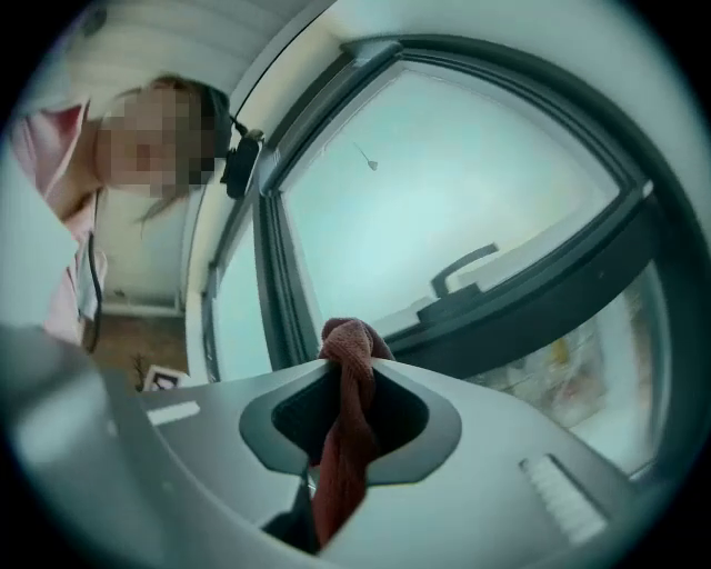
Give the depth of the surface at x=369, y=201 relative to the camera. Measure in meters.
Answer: 0.425 meters
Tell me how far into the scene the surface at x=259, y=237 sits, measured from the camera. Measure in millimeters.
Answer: 587 millimeters
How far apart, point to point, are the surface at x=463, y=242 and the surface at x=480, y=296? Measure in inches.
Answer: 4.6 inches
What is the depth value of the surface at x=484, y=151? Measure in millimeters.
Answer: 253 millimeters
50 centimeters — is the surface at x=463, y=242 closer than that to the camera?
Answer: yes
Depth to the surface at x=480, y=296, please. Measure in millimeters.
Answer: 219 millimeters
